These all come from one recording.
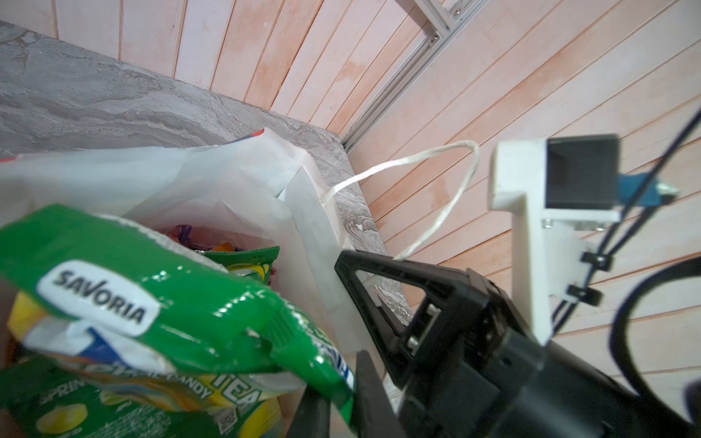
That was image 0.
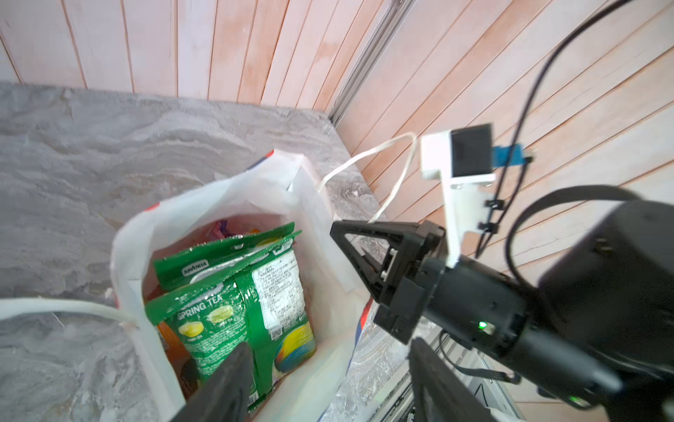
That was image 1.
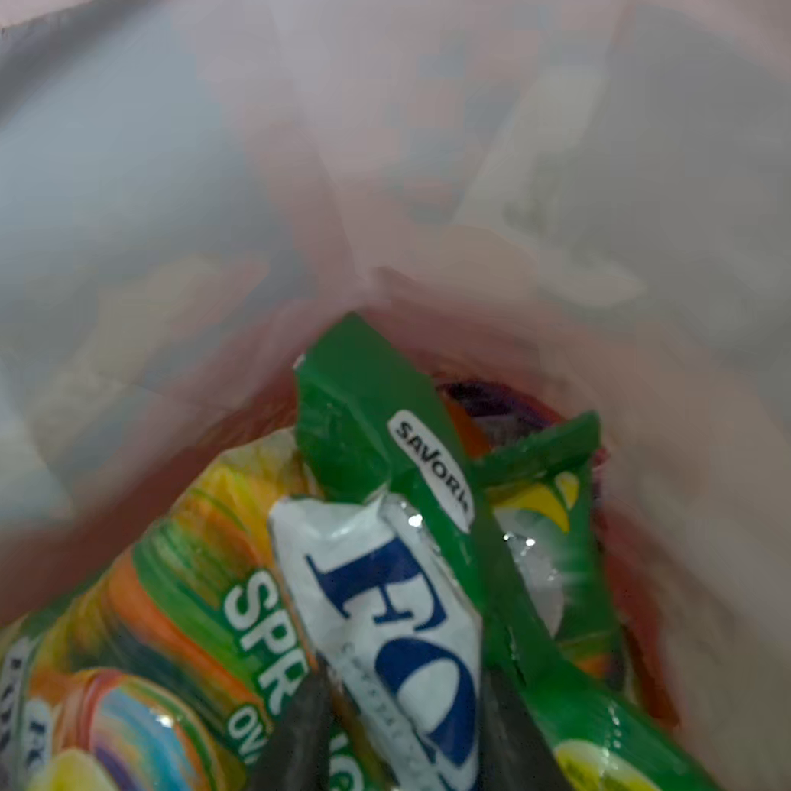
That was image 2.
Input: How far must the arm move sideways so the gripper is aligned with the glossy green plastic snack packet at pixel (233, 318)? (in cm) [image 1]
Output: 8.1 to the left
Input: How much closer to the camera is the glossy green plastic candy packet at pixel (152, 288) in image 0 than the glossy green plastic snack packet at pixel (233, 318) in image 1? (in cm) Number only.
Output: 13.6
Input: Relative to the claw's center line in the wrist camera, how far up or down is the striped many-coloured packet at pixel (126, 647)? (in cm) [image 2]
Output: 1.0 up
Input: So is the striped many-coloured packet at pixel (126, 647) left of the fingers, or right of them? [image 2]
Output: left
